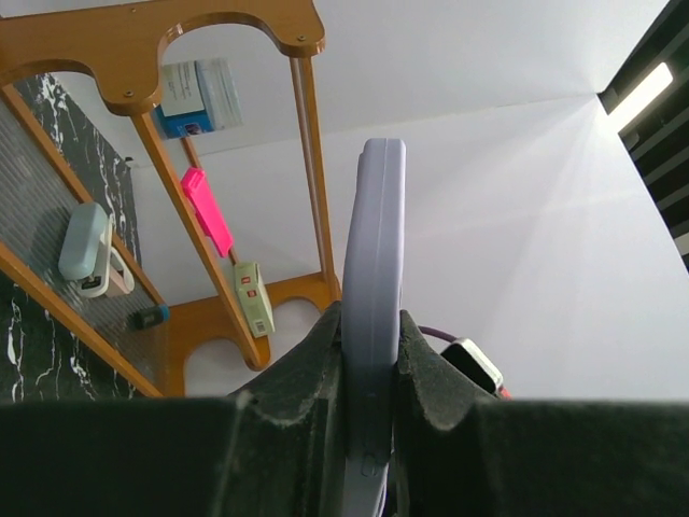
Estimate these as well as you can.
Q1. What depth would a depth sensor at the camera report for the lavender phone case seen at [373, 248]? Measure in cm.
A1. Depth: 10.6 cm.

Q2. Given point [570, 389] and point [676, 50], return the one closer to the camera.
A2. Point [570, 389] is the nearer one.

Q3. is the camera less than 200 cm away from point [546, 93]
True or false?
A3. True.

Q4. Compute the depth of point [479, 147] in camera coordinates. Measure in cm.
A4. Depth: 91.1 cm.

